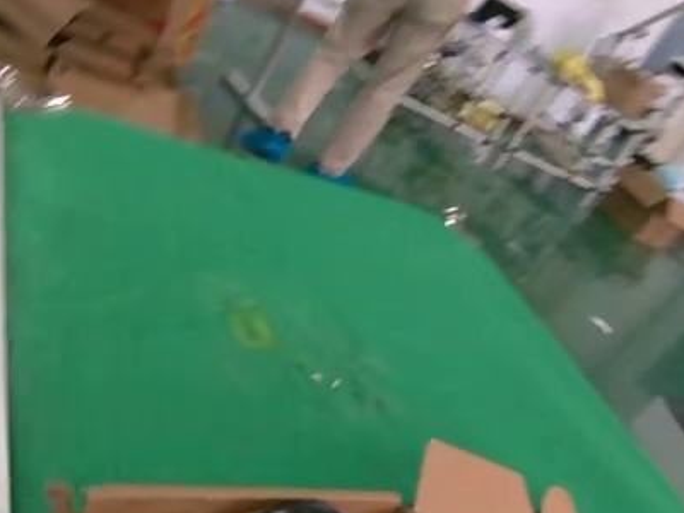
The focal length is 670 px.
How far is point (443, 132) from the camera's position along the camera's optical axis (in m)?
4.797

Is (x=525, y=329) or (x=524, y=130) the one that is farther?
(x=524, y=130)

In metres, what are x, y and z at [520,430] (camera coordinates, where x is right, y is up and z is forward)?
(0.159, -0.154, 0.588)

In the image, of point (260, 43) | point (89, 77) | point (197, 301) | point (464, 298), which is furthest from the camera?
point (260, 43)

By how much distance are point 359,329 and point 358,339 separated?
0.017 metres

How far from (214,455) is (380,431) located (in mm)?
143

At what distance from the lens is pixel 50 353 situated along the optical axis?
396 mm

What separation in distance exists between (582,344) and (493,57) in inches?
94.18

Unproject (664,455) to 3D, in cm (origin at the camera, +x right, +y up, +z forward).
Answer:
(99.9, -61.7, 204.2)

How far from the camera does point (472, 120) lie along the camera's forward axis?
469.3 cm

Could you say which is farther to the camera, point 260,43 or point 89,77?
point 260,43

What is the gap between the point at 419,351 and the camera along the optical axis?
0.612 meters

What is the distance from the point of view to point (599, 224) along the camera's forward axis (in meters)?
4.861

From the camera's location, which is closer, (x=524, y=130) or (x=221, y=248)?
(x=221, y=248)

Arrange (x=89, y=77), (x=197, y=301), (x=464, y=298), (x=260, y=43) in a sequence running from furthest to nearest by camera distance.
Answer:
1. (x=260, y=43)
2. (x=89, y=77)
3. (x=464, y=298)
4. (x=197, y=301)

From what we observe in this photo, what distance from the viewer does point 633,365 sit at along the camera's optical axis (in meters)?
3.071

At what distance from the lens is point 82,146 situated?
617 millimetres

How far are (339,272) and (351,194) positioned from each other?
0.197m

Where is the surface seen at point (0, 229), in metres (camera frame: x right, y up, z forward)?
(-0.243, 0.019, 0.472)

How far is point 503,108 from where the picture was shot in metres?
4.674

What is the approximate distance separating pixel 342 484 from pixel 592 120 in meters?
5.498

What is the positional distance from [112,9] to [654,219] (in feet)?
14.398

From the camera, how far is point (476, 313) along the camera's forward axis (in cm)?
73.6
